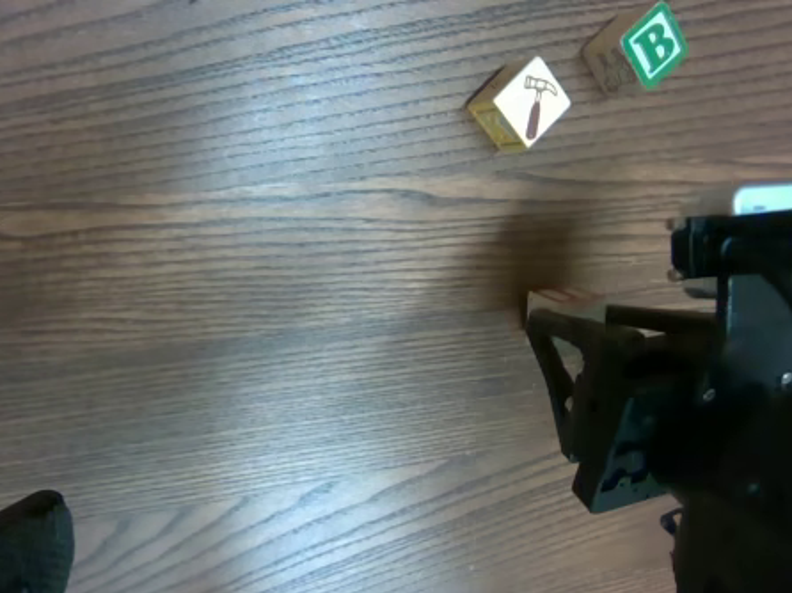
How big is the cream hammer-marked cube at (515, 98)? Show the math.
True size ≈ 3.9 cm
Edges: (492, 75), (547, 131)
Size in pixels = sqrt((547 - 492)^2 + (131 - 75)^2) = 78 px
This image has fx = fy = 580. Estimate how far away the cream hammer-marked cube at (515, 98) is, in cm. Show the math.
Distance from the camera = focal length * true size / size in pixels = 580 * 3.9 / 78 = 29.0 cm
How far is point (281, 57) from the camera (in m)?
0.261
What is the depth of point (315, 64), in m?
0.265
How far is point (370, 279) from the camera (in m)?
0.300
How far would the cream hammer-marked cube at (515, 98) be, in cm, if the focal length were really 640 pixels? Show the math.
Distance from the camera = focal length * true size / size in pixels = 640 * 3.9 / 78 = 32.0 cm
